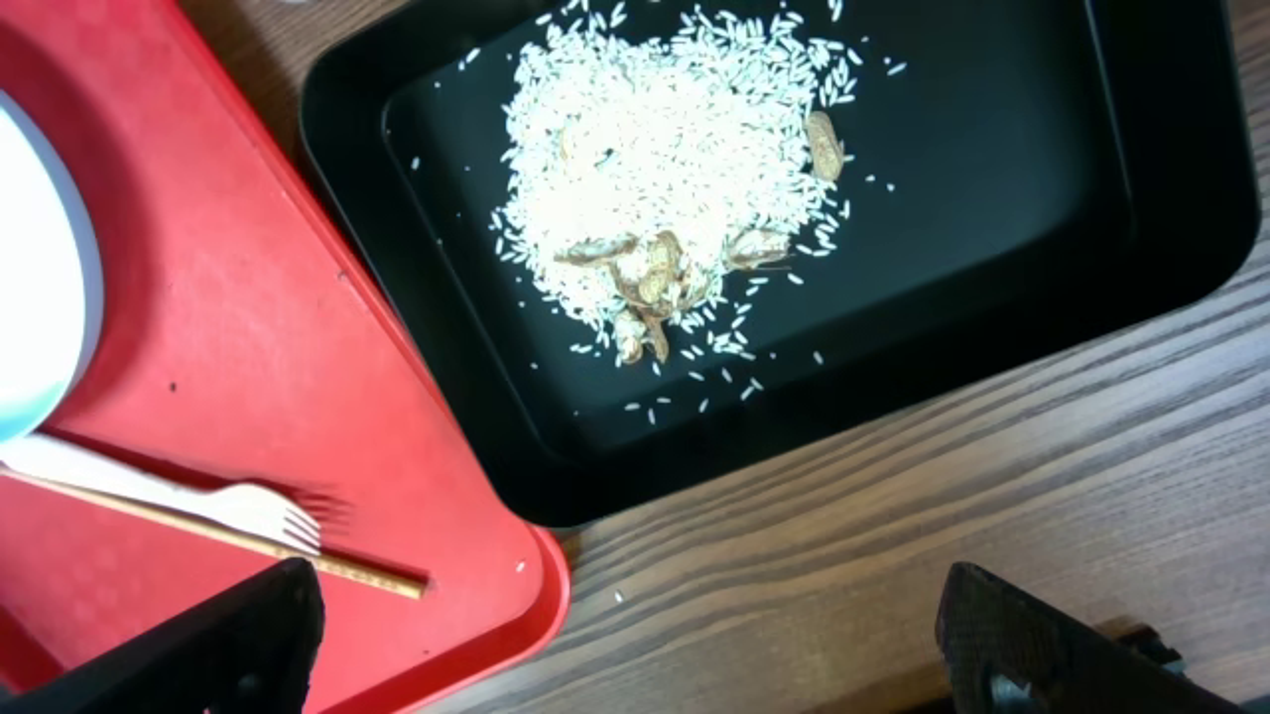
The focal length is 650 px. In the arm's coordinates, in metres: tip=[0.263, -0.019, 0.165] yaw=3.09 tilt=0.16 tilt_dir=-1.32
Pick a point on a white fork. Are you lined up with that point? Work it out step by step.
White fork: pixel (245, 506)
Spot straight below the gripper: (651, 328)
Gap right in the picture: about -0.188 m
Gap up in the picture: about -0.089 m
Picture right, in the arm's axes = (cos(yaw), sin(yaw)) = (cos(3.09), sin(3.09)) = (-0.999, 0.052)
Picture up, in the arm's axes = (-sin(yaw), cos(yaw)) = (-0.052, -0.999)
Move = gap right * picture right + gap up * picture up = -0.188 * (-0.999, 0.052) + (-0.089) * (-0.052, -0.999) = (0.192, 0.079) m
Goal = tip + move = (0.263, -0.019) + (0.192, 0.079) = (0.455, 0.060) m
Length of the move = sqrt(0.192^2 + 0.079^2) = 0.208 m
Lined up (within 0.02 m)? 0.208 >= 0.02, so no
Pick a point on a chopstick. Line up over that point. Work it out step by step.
Chopstick: pixel (372, 574)
Spot straight below the gripper: (651, 328)
Gap right in the picture: about -0.133 m
Gap up in the picture: about -0.125 m
Picture right, in the arm's axes = (cos(yaw), sin(yaw)) = (cos(3.09), sin(3.09)) = (-0.999, 0.052)
Picture up, in the arm's axes = (-sin(yaw), cos(yaw)) = (-0.052, -0.999)
Move = gap right * picture right + gap up * picture up = -0.133 * (-0.999, 0.052) + (-0.125) * (-0.052, -0.999) = (0.139, 0.118) m
Goal = tip + move = (0.263, -0.019) + (0.139, 0.118) = (0.402, 0.099) m
Length of the move = sqrt(0.139^2 + 0.118^2) = 0.182 m
Lined up already (within 0.02 m)? 0.182 >= 0.02, so no
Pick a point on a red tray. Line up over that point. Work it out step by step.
Red tray: pixel (258, 379)
Spot straight below the gripper: (651, 328)
Gap right in the picture: about -0.173 m
Gap up in the picture: about -0.028 m
Picture right, in the arm's axes = (cos(yaw), sin(yaw)) = (cos(3.09), sin(3.09)) = (-0.999, 0.052)
Picture up, in the arm's axes = (-sin(yaw), cos(yaw)) = (-0.052, -0.999)
Move = gap right * picture right + gap up * picture up = -0.173 * (-0.999, 0.052) + (-0.028) * (-0.052, -0.999) = (0.174, 0.019) m
Goal = tip + move = (0.263, -0.019) + (0.174, 0.019) = (0.437, 0.000) m
Length of the move = sqrt(0.174^2 + 0.019^2) = 0.175 m
Lined up already (within 0.02 m)? 0.175 >= 0.02, so no
